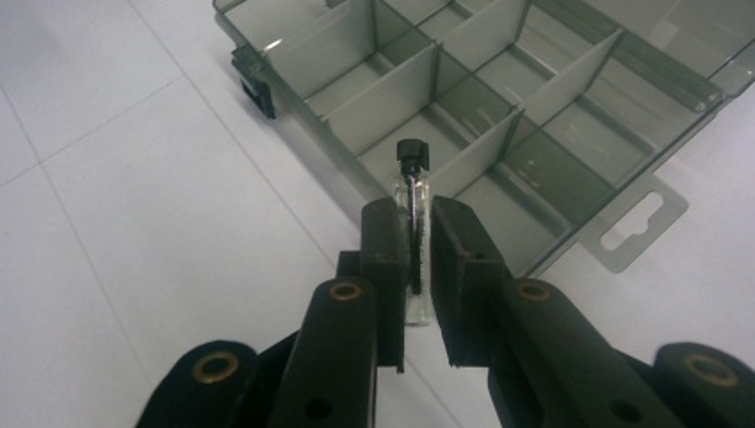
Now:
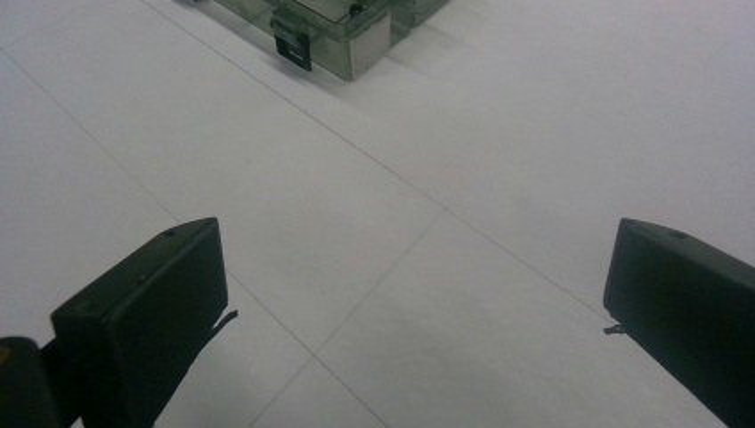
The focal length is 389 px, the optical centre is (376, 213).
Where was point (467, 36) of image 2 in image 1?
[653, 246]
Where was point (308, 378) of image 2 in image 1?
out of view
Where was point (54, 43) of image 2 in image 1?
[98, 161]
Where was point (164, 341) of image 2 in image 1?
on the gripper
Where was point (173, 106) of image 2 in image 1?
[230, 301]
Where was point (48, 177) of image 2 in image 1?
[68, 396]
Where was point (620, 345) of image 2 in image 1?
out of view
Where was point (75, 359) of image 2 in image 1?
on the gripper
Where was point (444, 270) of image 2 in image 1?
out of view
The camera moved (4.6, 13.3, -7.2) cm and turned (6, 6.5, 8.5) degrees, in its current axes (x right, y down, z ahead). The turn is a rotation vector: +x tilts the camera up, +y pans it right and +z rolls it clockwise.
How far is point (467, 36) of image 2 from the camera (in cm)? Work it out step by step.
Match in image 1: (653, 246)
Lens distortion: small
Without the rotation = (653, 246) rotated by (-6, -6.5, -8.5) degrees = (598, 248)
Disparity in y = 248 - 36 = 212 px
Pixels from centre = 248 - 213 = 35 px
Depth = (focal length * move down - pixels from centre * move ahead) / disparity = (389 * 13.3 - 35 * (-7.2)) / 212 = (5173.7 - (-252)) / 212 = 5425.7 / 212 = 25.6 cm
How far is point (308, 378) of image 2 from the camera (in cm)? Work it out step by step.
Match in image 1: out of view, so can't triangulate
Depth by eye ≈ 16.0 cm
